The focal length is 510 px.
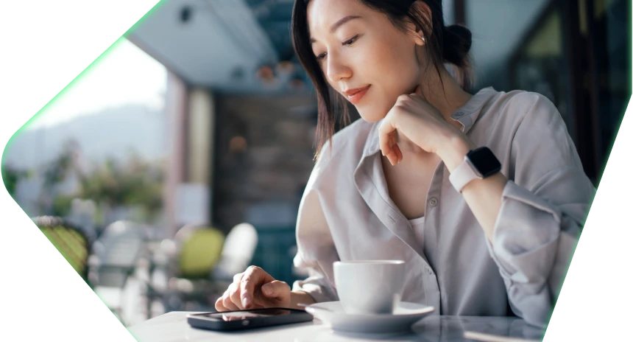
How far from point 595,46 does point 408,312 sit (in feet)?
1.52

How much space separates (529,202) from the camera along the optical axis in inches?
20.5

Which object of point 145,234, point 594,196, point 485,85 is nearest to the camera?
point 594,196

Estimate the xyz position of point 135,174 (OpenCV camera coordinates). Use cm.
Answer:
(-218, 4, 615)

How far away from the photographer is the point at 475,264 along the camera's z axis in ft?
2.37

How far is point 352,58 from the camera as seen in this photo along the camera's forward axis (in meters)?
0.71

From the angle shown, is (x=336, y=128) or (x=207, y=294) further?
(x=207, y=294)

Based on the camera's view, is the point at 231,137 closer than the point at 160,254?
No

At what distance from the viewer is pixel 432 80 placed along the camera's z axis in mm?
783

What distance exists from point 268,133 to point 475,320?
245 inches

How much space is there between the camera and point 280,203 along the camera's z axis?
21.7ft

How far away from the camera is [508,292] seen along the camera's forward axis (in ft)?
1.90

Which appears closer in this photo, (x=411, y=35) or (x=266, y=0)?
(x=411, y=35)

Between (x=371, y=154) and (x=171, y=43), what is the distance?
4592 mm

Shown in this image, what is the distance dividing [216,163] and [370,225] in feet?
19.6

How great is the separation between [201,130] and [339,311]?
20.6 ft

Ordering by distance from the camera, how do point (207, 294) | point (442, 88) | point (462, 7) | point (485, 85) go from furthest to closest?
1. point (207, 294)
2. point (462, 7)
3. point (485, 85)
4. point (442, 88)

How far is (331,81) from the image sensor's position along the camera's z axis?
0.74 meters

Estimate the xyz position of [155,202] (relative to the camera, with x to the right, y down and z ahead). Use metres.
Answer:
(-1.92, 0.37, 6.10)

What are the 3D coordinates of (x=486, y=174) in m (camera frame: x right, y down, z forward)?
(0.18, 0.00, 0.54)

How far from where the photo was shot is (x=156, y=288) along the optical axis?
299 cm

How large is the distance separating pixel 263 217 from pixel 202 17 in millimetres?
2876

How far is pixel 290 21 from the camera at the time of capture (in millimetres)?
866
